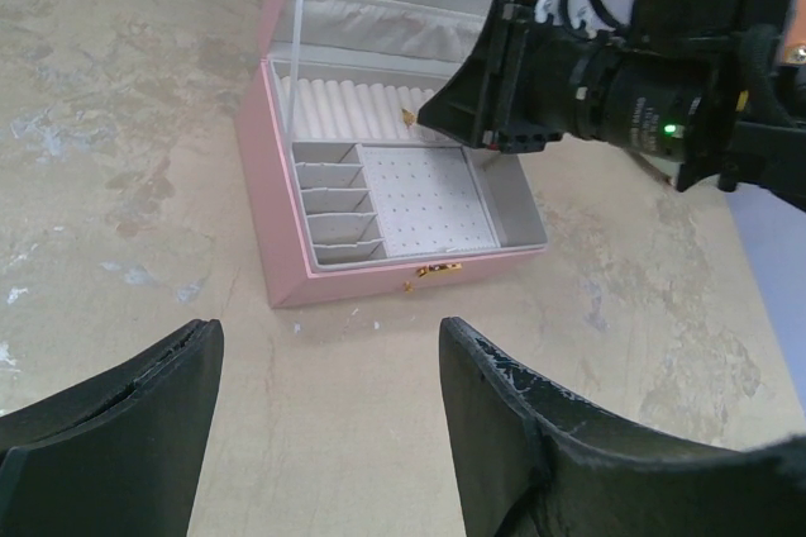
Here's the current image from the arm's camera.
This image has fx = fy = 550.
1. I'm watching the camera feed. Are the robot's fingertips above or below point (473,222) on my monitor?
below
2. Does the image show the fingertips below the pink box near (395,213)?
yes
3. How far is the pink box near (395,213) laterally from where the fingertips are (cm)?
right by 3.7 cm
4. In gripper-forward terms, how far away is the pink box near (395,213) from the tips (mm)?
about 210 mm
